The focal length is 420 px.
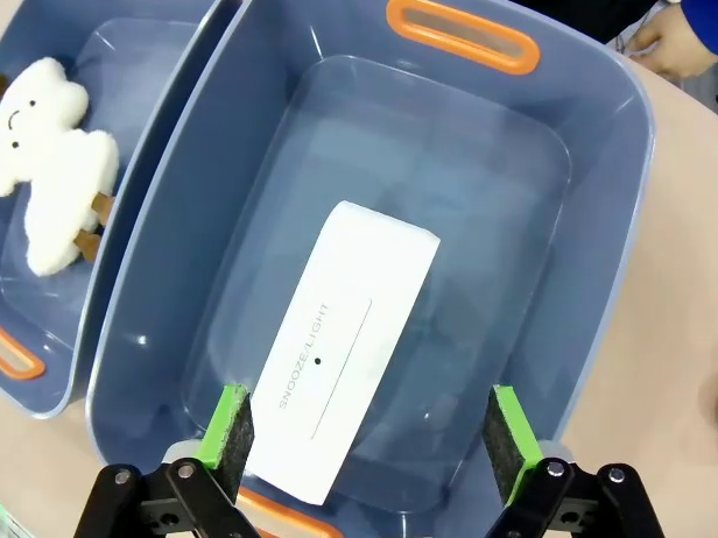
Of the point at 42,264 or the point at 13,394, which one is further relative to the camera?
the point at 42,264

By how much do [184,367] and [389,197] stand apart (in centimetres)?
16.8

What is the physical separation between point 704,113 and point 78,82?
0.504 m

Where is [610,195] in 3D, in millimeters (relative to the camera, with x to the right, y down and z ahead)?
(119, -35, 174)

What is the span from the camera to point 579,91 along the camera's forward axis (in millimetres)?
186

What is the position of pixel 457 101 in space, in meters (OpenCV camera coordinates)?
(0.061, -0.104, 0.243)

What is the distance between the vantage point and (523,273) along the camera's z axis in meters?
0.236

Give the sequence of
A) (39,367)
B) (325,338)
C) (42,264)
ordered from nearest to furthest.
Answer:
(325,338) < (39,367) < (42,264)

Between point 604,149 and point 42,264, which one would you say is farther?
point 42,264

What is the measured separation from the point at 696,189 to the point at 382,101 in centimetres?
23.1

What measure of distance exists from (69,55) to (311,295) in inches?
12.29

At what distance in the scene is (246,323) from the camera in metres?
0.254

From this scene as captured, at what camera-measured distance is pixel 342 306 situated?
0.558 ft

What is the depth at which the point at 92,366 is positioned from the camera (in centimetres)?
18.5

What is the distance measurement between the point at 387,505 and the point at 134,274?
20.0cm

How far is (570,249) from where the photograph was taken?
20.3 centimetres

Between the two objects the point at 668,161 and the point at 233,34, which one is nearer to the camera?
the point at 233,34

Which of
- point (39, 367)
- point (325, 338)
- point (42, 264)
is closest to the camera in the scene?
point (325, 338)

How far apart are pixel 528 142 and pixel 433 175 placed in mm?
64

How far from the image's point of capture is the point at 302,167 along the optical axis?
253 millimetres

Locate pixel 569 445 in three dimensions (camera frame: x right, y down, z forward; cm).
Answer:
(13.7, 11.5, 23.6)

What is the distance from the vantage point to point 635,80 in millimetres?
149

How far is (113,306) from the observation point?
168mm
